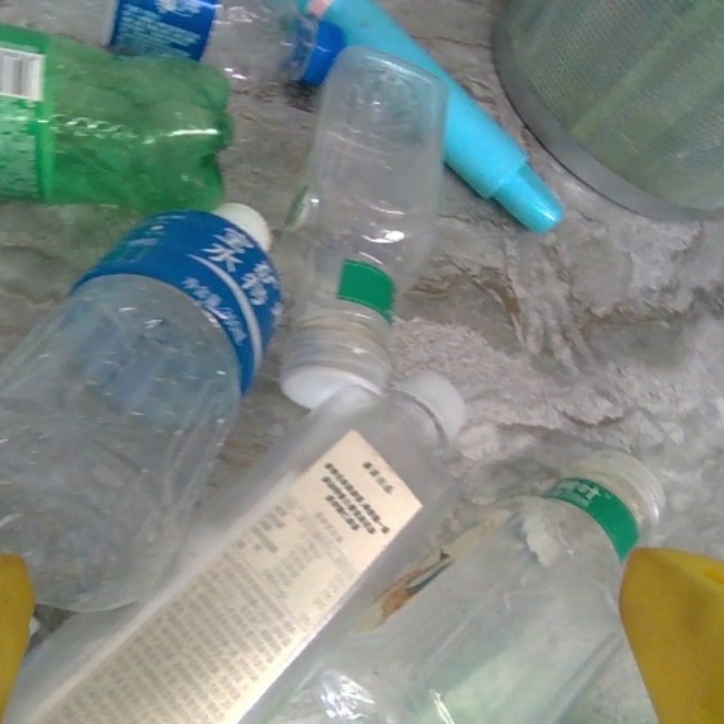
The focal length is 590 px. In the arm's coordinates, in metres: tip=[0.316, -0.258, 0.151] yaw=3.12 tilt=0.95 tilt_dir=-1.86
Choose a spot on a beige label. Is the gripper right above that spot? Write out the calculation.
Beige label: pixel (279, 590)
Going straight down, the gripper lands at: (228, 612)
Offset right in the picture ≈ 0.014 m
Offset up in the picture ≈ 0.006 m
Picture right, in the arm's axes = (cos(yaw), sin(yaw)) = (cos(3.12), sin(3.12)) = (-1.000, 0.022)
Picture up, in the arm's axes = (-sin(yaw), cos(yaw)) = (-0.022, -1.000)
Move = offset right · picture right + offset up · picture up = 0.014 · (-1.000, 0.022) + 0.006 · (-0.022, -1.000) = (-0.014, -0.006) m
Target = tip + move = (0.316, -0.258) + (-0.014, -0.006) = (0.302, -0.264) m
Distance to move = √((-0.014)² + (-0.006)²) = 0.015 m
Lined up (within 0.02 m)? 0.015 < 0.02, so yes
